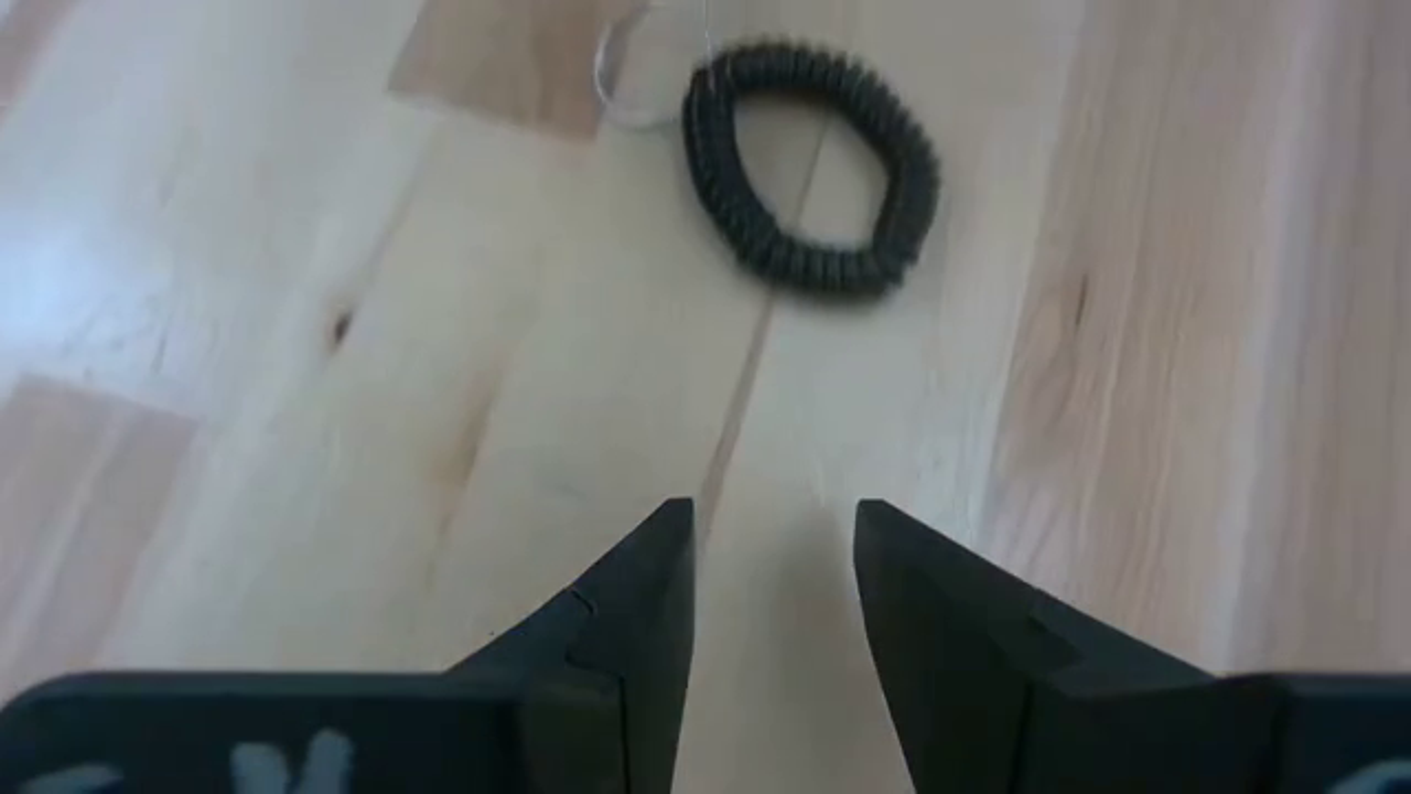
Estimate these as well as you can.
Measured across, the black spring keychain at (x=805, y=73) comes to 0.048 metres.
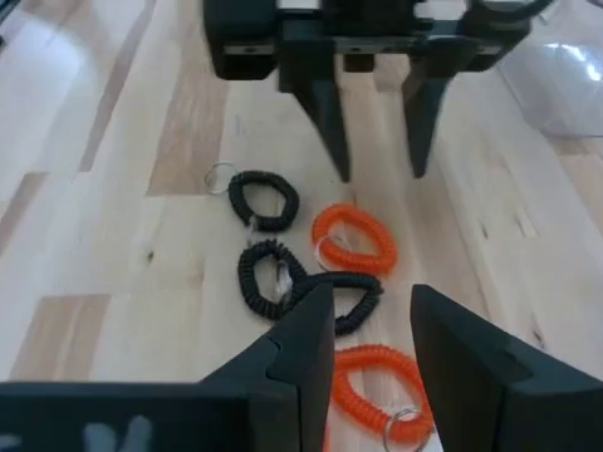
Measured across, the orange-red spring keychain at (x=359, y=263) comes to 0.058 metres.
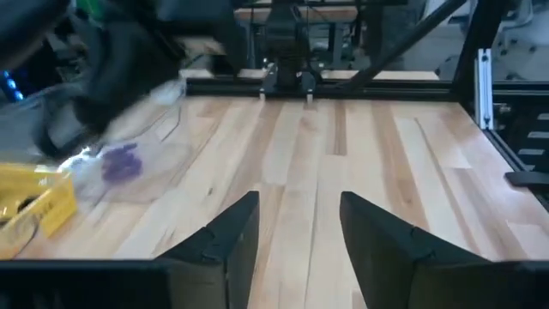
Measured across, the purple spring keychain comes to 0.058 metres.
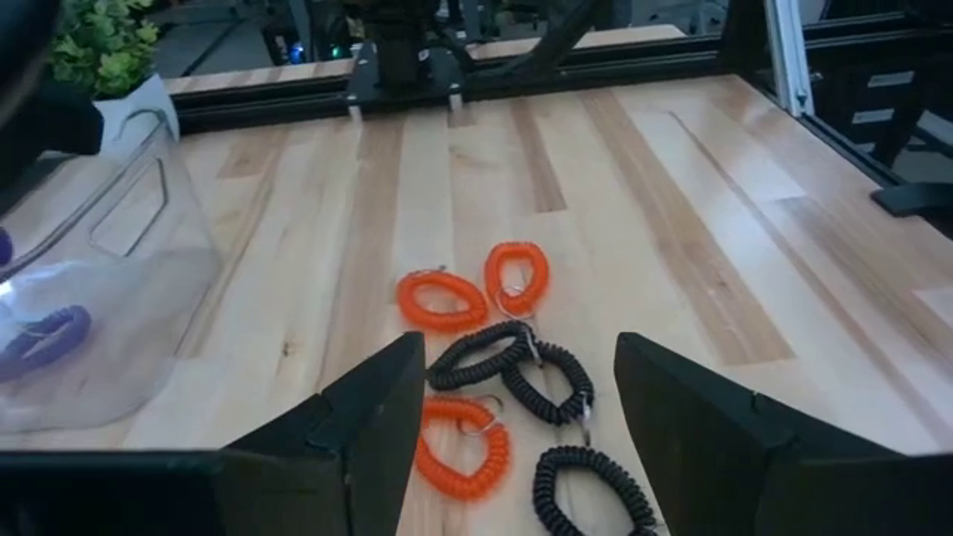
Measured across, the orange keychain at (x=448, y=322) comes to 0.054 metres.
